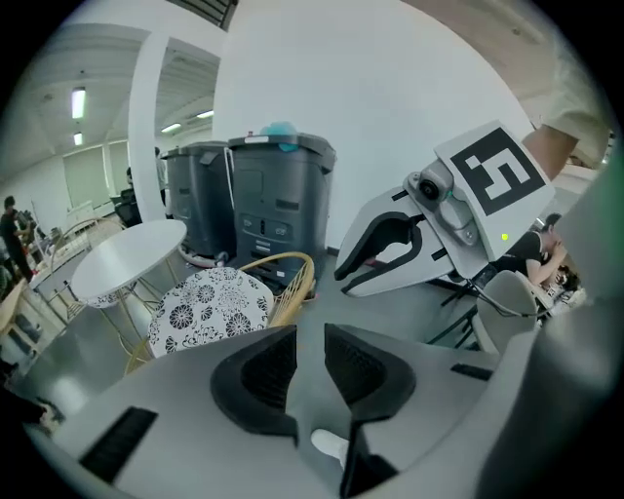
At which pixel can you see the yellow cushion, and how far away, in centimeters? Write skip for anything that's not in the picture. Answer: skip
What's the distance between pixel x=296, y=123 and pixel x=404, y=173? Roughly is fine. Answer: 102 centimetres
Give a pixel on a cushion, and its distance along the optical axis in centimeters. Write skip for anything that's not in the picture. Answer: x=211, y=302, 44 centimetres
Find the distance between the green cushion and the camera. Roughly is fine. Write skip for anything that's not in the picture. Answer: skip
